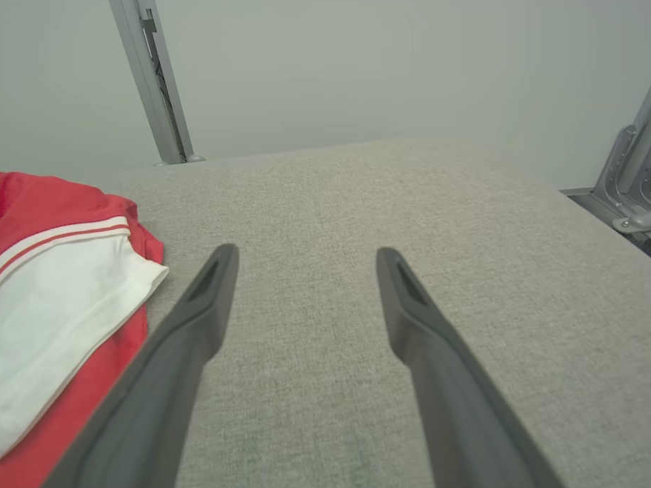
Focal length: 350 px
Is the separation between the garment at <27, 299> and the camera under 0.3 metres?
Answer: Yes
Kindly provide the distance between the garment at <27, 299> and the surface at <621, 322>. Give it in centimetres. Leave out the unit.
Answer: 34.0
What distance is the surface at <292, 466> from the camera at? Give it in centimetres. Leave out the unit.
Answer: 15.3
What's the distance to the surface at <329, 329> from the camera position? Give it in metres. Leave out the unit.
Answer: 0.205
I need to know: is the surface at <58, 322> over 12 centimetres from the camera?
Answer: Yes
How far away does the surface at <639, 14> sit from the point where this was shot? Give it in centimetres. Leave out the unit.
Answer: 62.4
